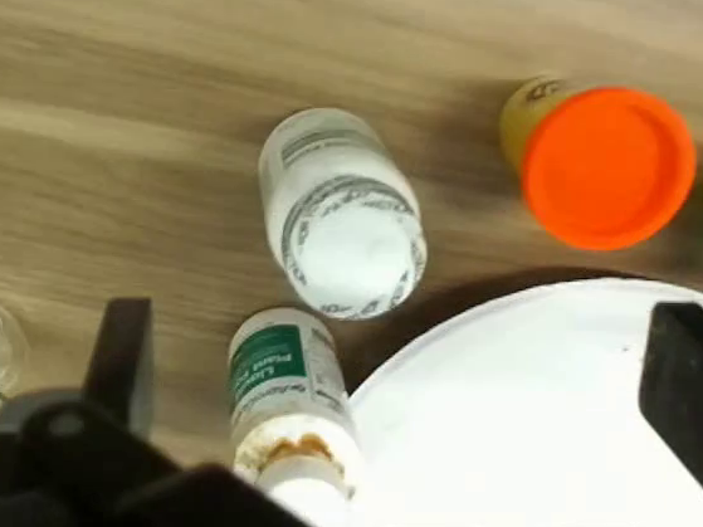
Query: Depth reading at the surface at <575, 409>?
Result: Roughly 38.8 centimeters from the viewpoint.
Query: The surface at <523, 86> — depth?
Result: Close to 33.5 centimeters.
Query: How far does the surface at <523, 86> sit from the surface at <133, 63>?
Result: About 13.8 centimeters, straight-line.
